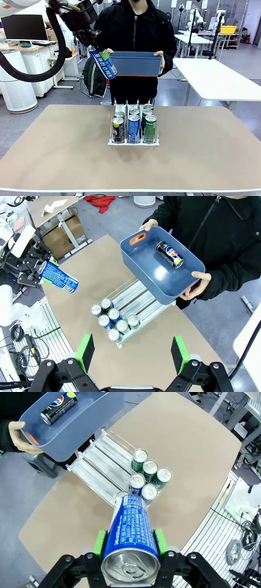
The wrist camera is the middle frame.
**Question:** How far is the point at (45, 219) from where the picture was taken?
**Answer:** 4.2 feet, roughly.

**Question:** Which lies at a shorter distance from the camera: the point at (22, 241) or the point at (96, 383)?
**Answer:** Should be the point at (22, 241).

**Question:** Guess how far the point at (244, 377) is from the lens.
**Answer:** The depth is 4.1 feet.

**Question:** In this picture, how far from the camera is the point at (38, 293)?
**Answer:** I'd say 6.1 feet.

**Question:** The point at (68, 308) — depth?
**Answer:** Looks like 2.7 feet.

**Question:** what is distance between the point at (68, 308) and the point at (244, 377)
**Answer:** Approximately 7.0 feet.

**Question:** What's the camera depth reading for the point at (211, 320)?
**Answer:** Somewhere near 5.2 feet.

